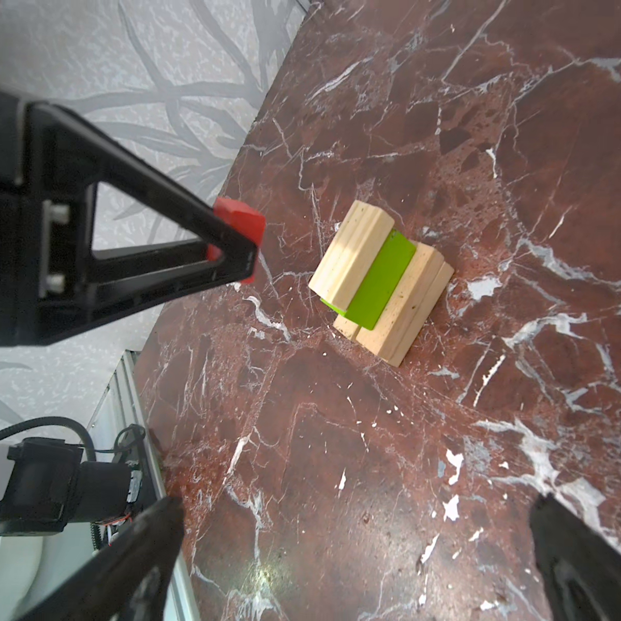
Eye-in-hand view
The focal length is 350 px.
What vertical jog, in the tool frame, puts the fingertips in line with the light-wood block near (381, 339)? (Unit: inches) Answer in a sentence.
The up/down move of the end effector in its own frame that lines it up with the light-wood block near (381, 339) is 1.2 inches down.
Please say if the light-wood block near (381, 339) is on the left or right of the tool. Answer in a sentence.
Horizontally, the light-wood block near (381, 339) is offset from the gripper to the right.
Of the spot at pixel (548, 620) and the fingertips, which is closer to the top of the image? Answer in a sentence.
The fingertips are closer to the top edge than the spot at pixel (548, 620).
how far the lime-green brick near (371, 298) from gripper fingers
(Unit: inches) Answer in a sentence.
Measured at the fingertips, my distance to the lime-green brick near (371, 298) is 5.7 inches.
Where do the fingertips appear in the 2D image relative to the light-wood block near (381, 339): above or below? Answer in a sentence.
In the 2D image, the fingertips are below the light-wood block near (381, 339).
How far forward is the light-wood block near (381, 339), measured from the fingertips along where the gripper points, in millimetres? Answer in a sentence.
The fingertips would draw level with the light-wood block near (381, 339) after a forward move of 135 millimetres.
